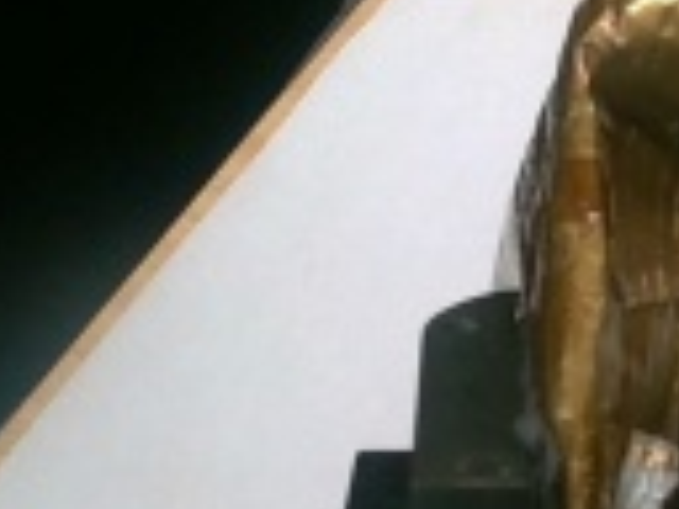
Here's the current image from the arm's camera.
[INFO] the spot at (432,60) distance to camera: 45.9 cm.
[INFO] camera-to-spot at (283,395) distance: 38.5 cm.
[INFO] camera depth of the spot at (363,395): 36.7 cm.
[INFO] camera-to-spot at (543,490) distance: 7.7 cm.
